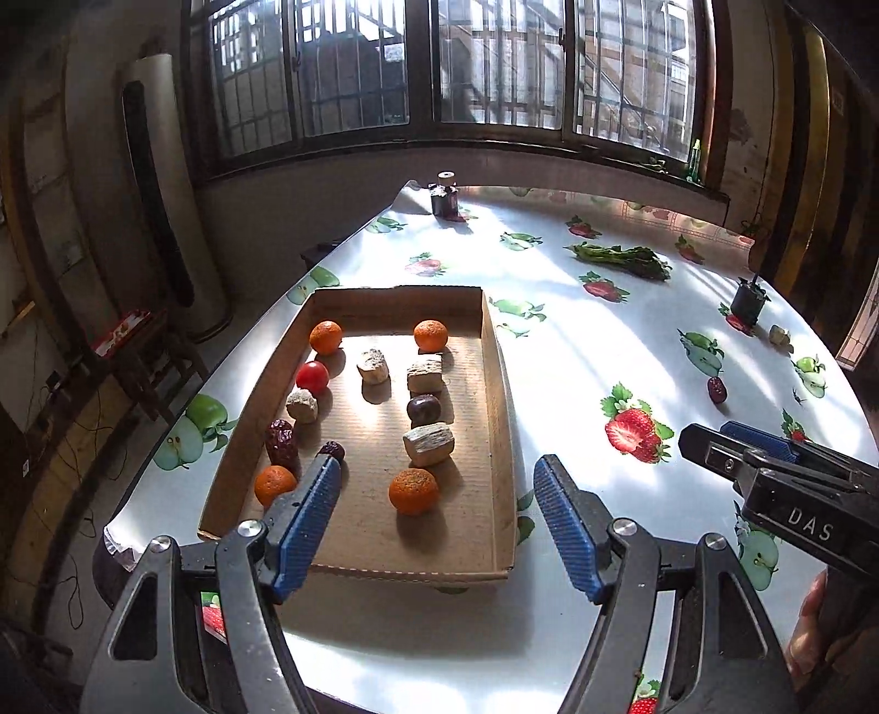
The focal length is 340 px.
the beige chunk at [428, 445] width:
3.5 cm
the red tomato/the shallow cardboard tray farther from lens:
The red tomato
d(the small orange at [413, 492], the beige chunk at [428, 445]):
3.8 cm
